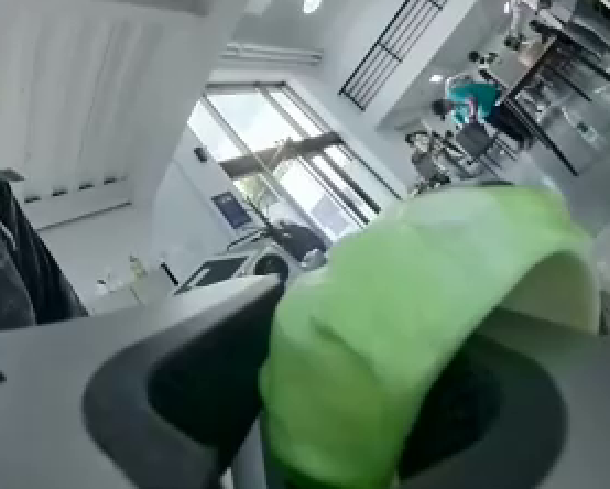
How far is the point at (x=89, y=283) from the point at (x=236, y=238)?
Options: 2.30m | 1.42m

1.42m

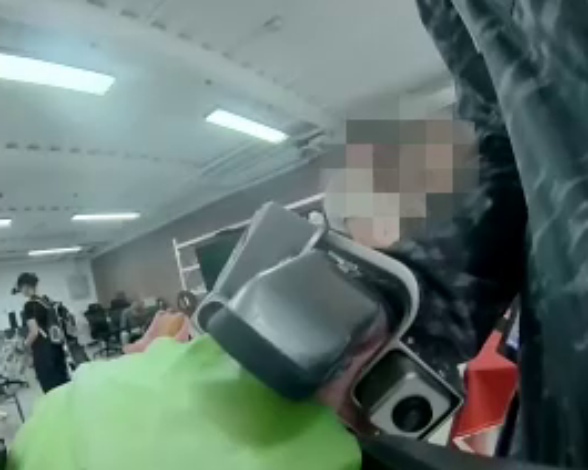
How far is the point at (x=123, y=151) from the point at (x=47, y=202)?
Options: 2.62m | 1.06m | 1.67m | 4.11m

1.67m

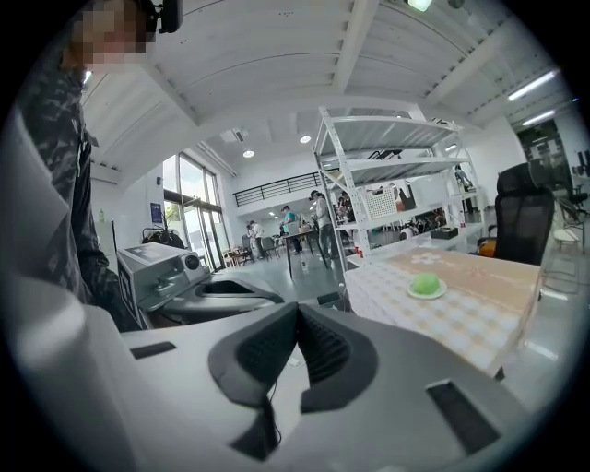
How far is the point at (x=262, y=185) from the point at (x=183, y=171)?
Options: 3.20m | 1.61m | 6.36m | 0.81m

3.20m

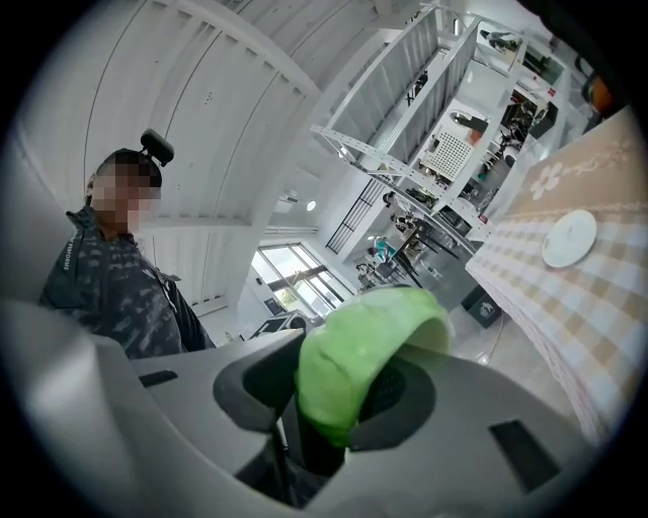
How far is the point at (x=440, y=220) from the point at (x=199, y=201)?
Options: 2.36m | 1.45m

2.36m

